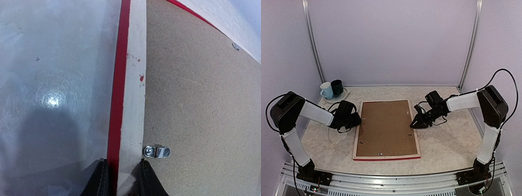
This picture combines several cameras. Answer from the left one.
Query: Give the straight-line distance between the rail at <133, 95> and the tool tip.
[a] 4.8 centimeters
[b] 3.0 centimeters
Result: a
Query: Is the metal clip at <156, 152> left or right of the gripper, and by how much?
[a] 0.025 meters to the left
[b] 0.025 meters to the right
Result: b
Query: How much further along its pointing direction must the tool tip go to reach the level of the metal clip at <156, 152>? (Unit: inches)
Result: 0.5 inches.
